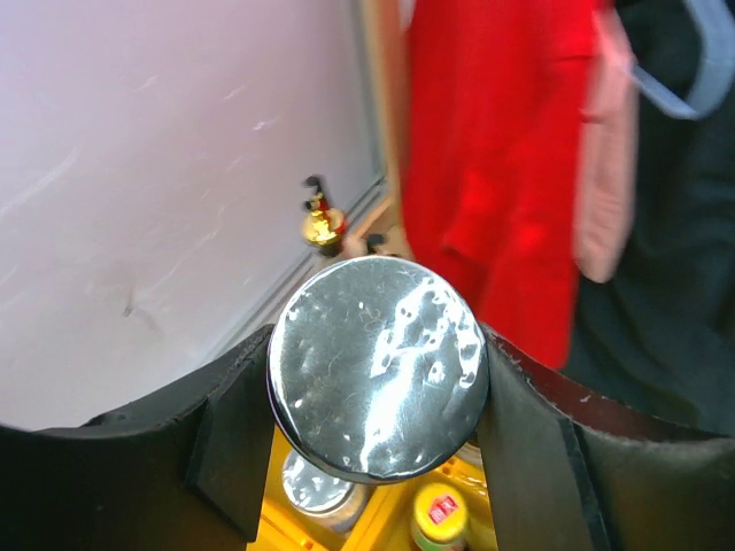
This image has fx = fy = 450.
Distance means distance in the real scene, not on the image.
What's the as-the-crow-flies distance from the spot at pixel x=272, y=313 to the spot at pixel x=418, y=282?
about 55.5 cm
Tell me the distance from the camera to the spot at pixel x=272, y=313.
about 65.2 cm
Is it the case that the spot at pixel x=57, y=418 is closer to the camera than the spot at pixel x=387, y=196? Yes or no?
yes
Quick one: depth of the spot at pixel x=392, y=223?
about 67.4 cm
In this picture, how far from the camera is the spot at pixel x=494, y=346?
about 11.9 cm
